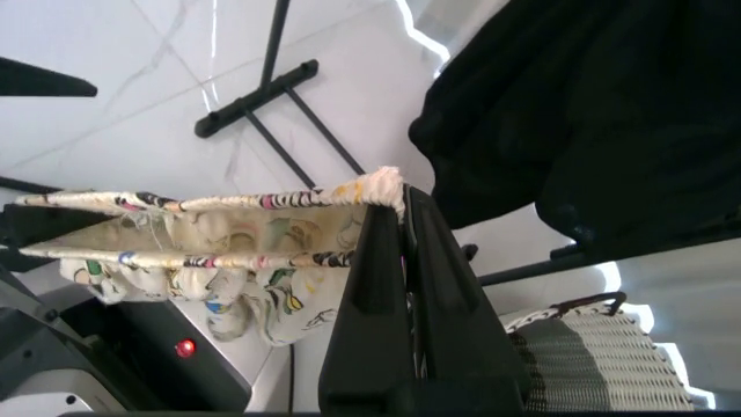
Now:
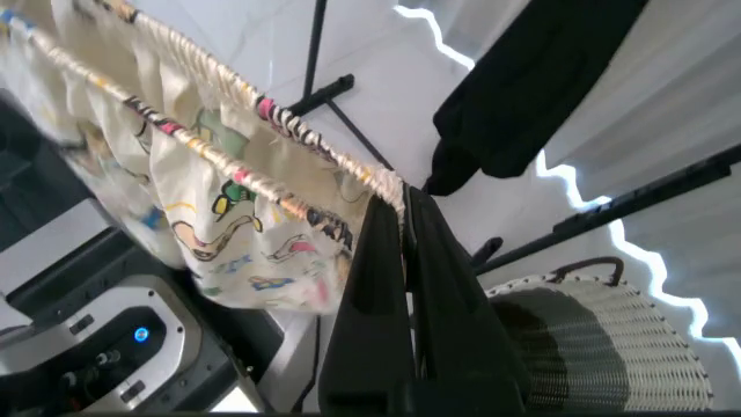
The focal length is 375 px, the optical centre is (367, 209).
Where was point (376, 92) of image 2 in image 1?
[342, 80]
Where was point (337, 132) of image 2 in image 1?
[298, 127]
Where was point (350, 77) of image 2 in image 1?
[313, 62]
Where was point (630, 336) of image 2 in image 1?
[616, 359]
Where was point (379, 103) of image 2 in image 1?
[345, 94]
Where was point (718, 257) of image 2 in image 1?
[682, 265]
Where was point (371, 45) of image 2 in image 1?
[335, 26]
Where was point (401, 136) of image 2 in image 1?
[370, 132]
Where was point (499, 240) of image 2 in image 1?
[474, 247]
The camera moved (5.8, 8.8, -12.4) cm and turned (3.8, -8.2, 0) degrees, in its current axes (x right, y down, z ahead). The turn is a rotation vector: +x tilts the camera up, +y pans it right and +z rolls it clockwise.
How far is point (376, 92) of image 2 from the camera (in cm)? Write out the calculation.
Match in image 1: (342, 80)
Lens distortion: small
Corrected for the turn = (342, 80) rotated by (-3.8, 8.2, 0) degrees = (396, 107)
Disparity in x = 396 - 376 = 20 px
Pixels from centre = 396 - 367 = 29 px
Depth = (focal length * move right - pixels from centre * move ahead) / disparity = (375 * 5.8 - 29 * (-12.4)) / 20 = (2175 - (-359.6)) / 20 = 2534.6 / 20 = 126.7 cm
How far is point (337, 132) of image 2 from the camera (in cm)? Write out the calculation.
Match in image 1: (298, 127)
Lens distortion: small
Corrected for the turn = (298, 127) rotated by (-3.8, 8.2, 0) degrees = (353, 154)
Disparity in y = 154 - 132 = 22 px
Pixels from centre = 154 - 209 = -55 px
Depth = (focal length * move down - pixels from centre * move ahead) / disparity = (375 * 8.8 - (-55) * (-12.4)) / 22 = (3300 - 682) / 22 = 2618 / 22 = 119.0 cm
